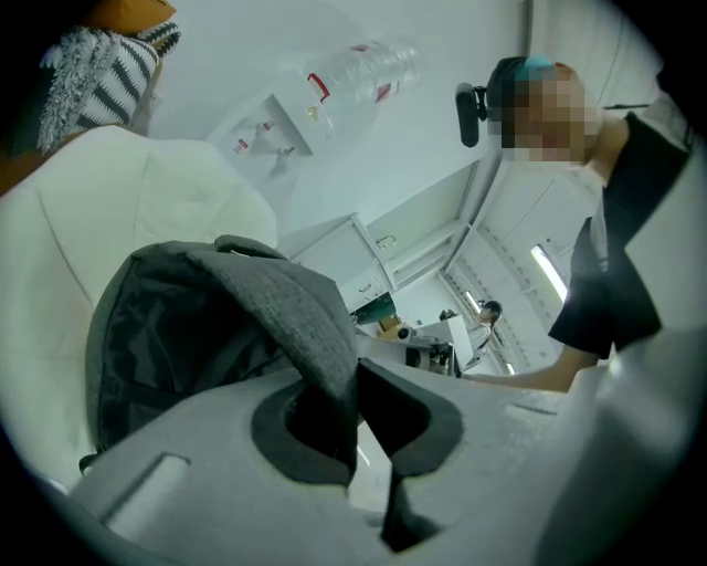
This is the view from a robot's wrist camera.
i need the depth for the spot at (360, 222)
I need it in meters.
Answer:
About 1.272 m.
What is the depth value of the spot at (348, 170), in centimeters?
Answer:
About 95.1 cm.
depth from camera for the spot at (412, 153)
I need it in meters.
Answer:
About 1.012 m.
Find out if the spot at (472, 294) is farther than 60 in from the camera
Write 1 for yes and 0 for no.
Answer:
1
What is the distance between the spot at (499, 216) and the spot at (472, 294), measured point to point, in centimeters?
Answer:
About 262.7 cm.
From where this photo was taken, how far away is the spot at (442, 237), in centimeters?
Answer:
About 287.1 cm.
